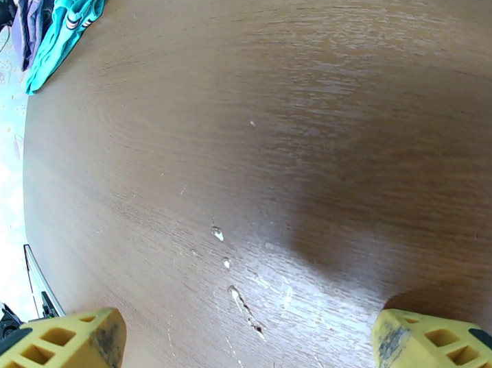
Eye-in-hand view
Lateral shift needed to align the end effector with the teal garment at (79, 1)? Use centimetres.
17.0 cm to the left
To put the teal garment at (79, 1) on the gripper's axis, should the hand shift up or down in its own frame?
up
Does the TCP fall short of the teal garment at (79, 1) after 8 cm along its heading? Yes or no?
yes
